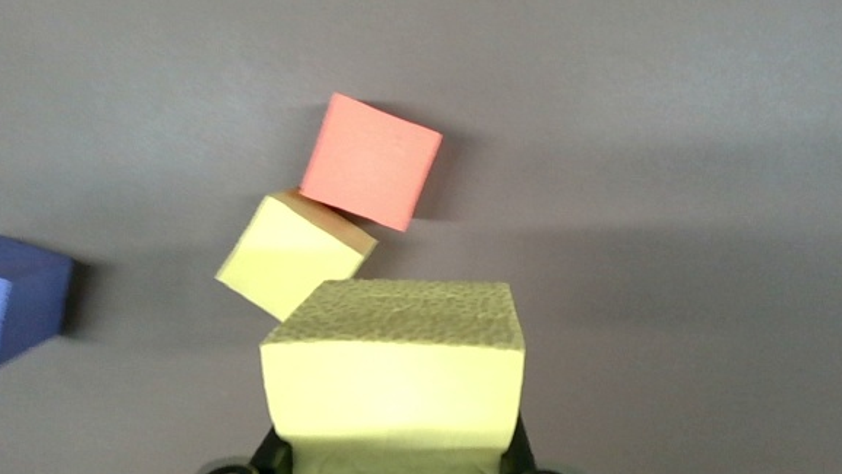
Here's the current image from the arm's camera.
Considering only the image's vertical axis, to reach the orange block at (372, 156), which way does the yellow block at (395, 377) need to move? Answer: Up.
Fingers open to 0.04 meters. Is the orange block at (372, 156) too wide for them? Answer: Yes.
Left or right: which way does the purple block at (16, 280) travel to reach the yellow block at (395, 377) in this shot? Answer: Right.
